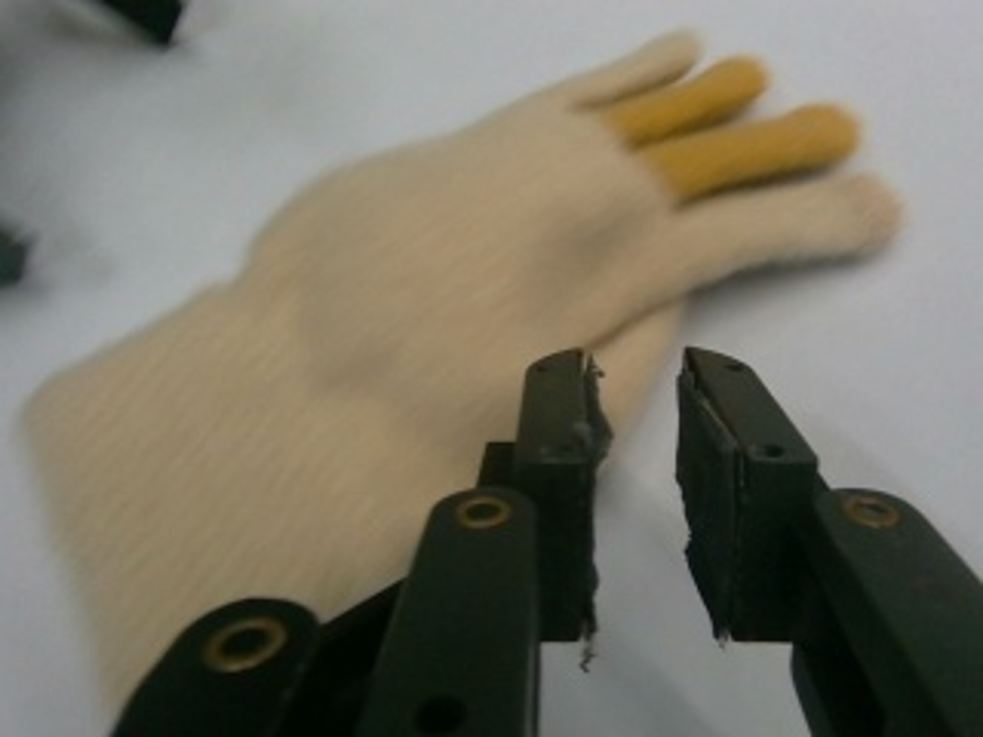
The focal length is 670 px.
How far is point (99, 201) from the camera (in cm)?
17.8
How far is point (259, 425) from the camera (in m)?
0.129
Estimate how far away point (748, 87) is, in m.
0.179
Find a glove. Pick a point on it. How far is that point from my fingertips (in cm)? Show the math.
Where the fingertips would meet: pixel (628, 419), depth: about 11.2 cm
Glove: pixel (253, 443), depth: about 12.5 cm
Forward = object depth - fingertip depth = 12.5 - 11.2 = 1.3 cm
Right of the fingertips: about -7.0 cm
Down from the fingertips: about 0.6 cm
Total distance = sqrt(forward^2 + right^2 + down^2) = sqrt(1.3^2 + (-7.0)^2 + 0.6^2) = 7.1 cm
